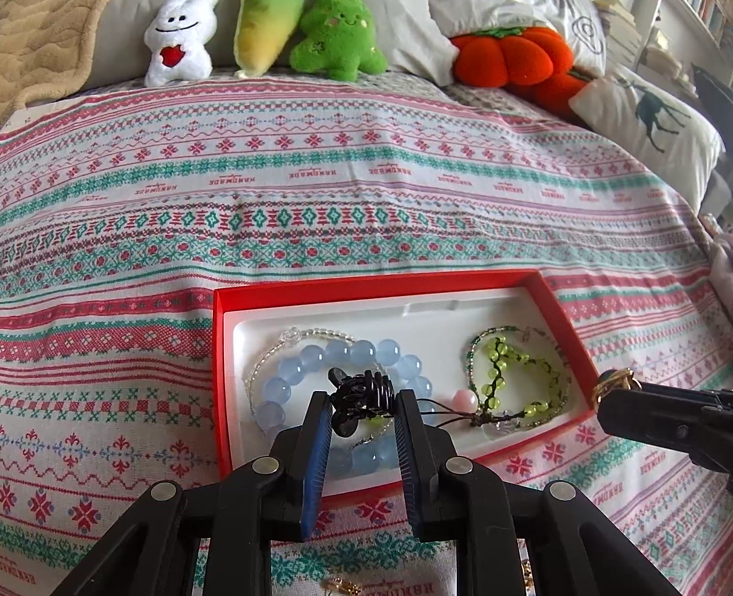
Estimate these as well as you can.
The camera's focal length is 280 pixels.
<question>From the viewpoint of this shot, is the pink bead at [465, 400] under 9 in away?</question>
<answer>yes</answer>
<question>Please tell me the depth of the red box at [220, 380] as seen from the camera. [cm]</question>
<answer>12.0 cm</answer>
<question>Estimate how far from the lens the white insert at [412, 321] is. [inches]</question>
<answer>6.8 in</answer>
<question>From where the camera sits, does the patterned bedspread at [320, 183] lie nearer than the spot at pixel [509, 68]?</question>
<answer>yes</answer>
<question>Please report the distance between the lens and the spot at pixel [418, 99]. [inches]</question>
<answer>14.5 in</answer>
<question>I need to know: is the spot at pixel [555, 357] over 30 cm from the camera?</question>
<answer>no</answer>
